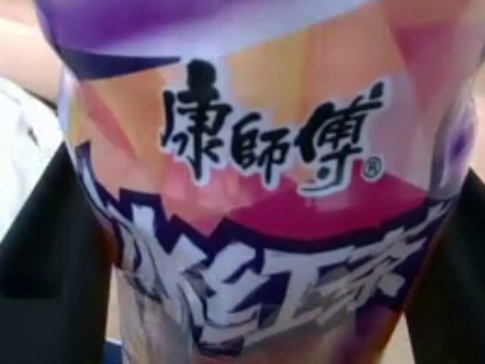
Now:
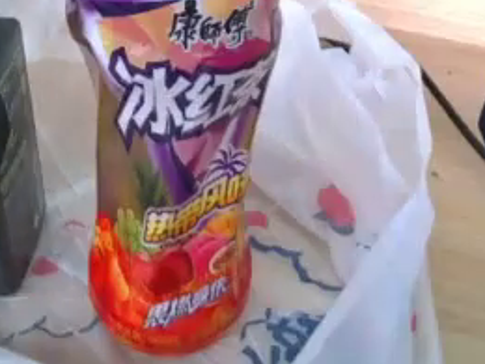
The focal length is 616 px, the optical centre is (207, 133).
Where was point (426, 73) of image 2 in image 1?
hidden
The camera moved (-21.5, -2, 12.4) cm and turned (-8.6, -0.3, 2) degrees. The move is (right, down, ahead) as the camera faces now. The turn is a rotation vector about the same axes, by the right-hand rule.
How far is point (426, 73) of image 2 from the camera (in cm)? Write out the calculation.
Same point in image 1: hidden, so can't triangulate
Depth ~ 44.5 cm
